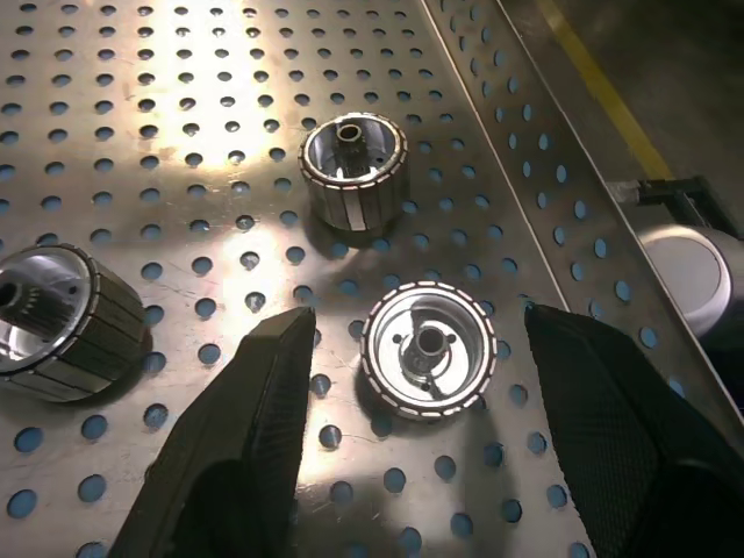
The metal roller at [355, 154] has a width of 33 mm.
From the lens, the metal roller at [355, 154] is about 148 mm away.
